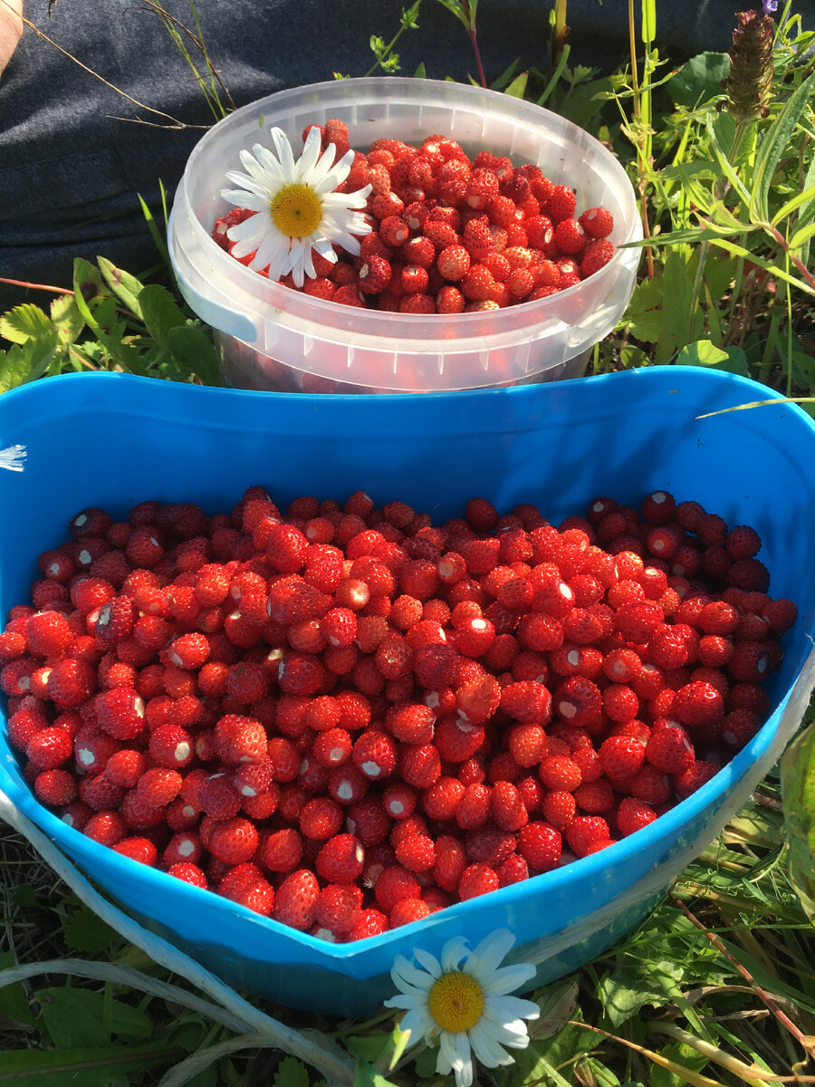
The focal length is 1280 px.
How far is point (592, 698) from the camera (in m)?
0.314
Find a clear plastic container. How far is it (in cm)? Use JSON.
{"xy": [384, 338], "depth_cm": 34.9}
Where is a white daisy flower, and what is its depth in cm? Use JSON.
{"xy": [294, 206], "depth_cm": 37.2}
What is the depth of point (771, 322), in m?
0.432
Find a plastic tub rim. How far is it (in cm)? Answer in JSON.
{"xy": [373, 317], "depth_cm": 34.6}
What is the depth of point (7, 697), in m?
0.332
